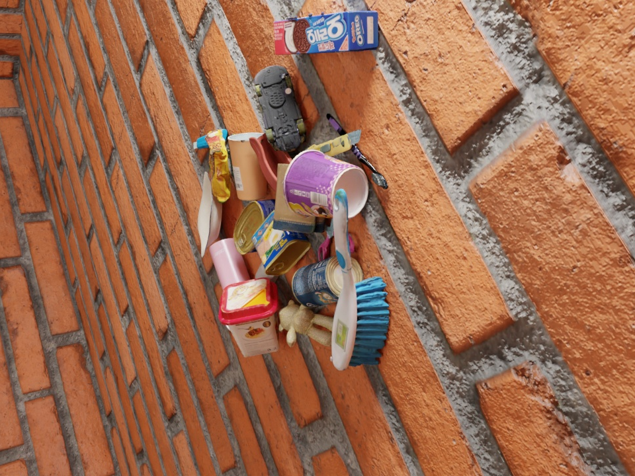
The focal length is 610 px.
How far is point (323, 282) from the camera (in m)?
0.977
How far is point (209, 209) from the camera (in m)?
1.365
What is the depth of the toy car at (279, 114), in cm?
107.4
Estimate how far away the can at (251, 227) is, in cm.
122.0
